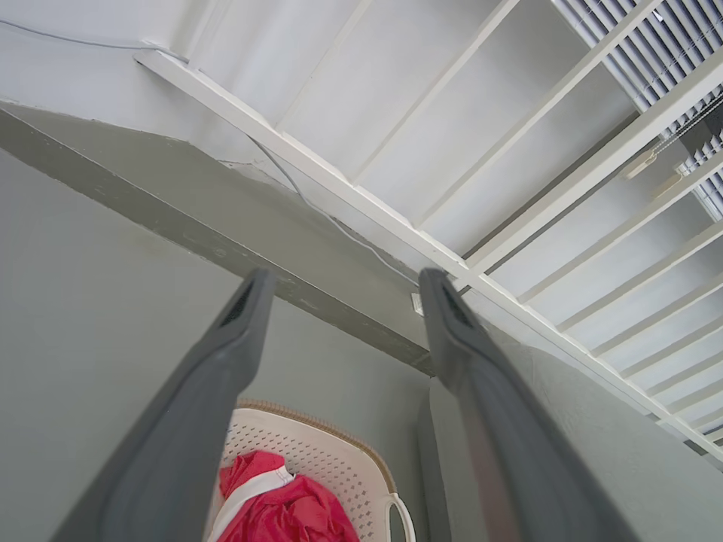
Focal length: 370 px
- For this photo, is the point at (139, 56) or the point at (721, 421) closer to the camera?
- the point at (139, 56)
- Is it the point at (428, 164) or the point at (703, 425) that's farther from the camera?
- the point at (703, 425)
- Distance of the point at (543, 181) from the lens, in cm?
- 108.9cm
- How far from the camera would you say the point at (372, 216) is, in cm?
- 83.0cm
